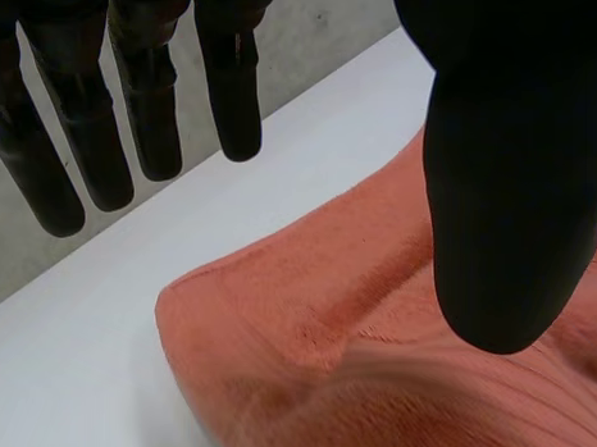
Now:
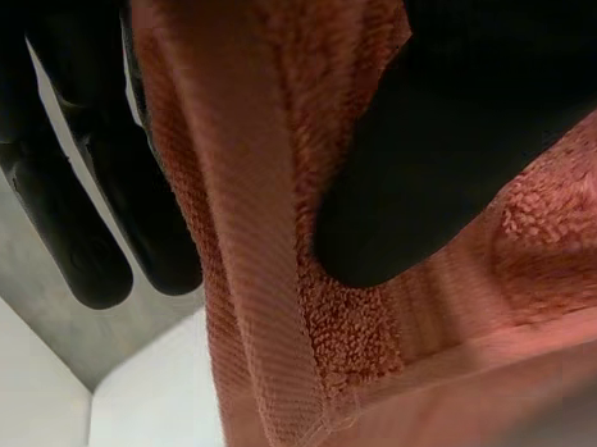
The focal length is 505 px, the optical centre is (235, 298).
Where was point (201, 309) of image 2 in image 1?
[26, 285]
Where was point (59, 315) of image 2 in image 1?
out of view
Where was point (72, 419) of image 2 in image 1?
out of view
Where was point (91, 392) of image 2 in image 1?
out of view
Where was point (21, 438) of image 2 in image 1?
out of view
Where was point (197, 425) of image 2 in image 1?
out of view
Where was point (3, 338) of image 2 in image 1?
out of view
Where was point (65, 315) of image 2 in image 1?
out of view
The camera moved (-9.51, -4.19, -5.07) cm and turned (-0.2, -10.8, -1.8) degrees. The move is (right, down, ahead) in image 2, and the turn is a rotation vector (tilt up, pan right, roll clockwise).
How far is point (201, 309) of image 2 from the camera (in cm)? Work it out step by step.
In image 1: (26, 285)
Lens distortion: small
With the camera's turn undone = (26, 285) rotated by (0.2, 10.8, 1.8) degrees = (131, 279)
Parallax in x = 131 - 201 = -70 px
Pixels from centre = 131 - 235 = -104 px
Depth = (focal length * move right - pixels from centre * move ahead) / parallax = (505 * (-9.51) - (-104) * (-5.07)) / (-70) = (-4802.55 - 527.28) / (-70) = -5329.83 / (-70) = 76.1 cm
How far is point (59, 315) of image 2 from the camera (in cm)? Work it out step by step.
In image 1: out of view, so can't triangulate
Depth by eye ~ 73.0 cm
